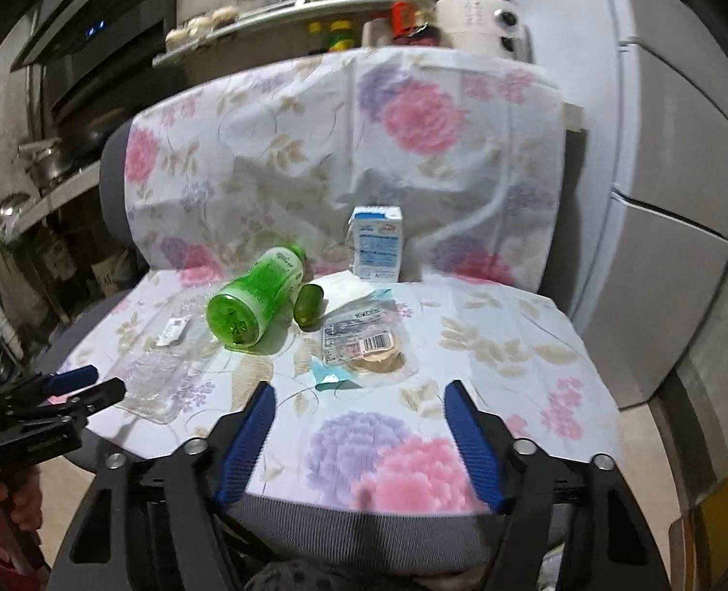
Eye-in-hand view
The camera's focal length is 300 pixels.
Q1. how much behind the point at [472, 364] is the point at [200, 183]
A1. Depth-wise, the point at [200, 183] exceeds the point at [472, 364] by 11.1 centimetres.

Q2. How much further from the lens than the point at [437, 561] is the point at [474, 204]?
A2. The depth of the point at [474, 204] exceeds that of the point at [437, 561] by 24.1 centimetres.

Q3. Looking at this photo, what's the depth of the point at [403, 116]?
A3. The z-distance from the camera to the point at [403, 116] is 35.2 centimetres.

Q4. Find the distance between the point at [309, 189] and the camera.
A4. The point at [309, 189] sits 40.1 centimetres from the camera.

Q5. camera to the point at [596, 270] distance pls
A5. Relative to the camera, the point at [596, 270] sits at a depth of 41.3 centimetres.

Q6. How much distance lies between the point at [403, 116] and the point at [472, 364], point to point?
A6. The estimated distance from the point at [472, 364] to the point at [403, 116] is 32.6 centimetres.

Q7. How much is the distance from the point at [437, 561] to the point at [200, 183]?
A7. The 3D distance between the point at [437, 561] and the point at [200, 183] comes to 54.1 centimetres.

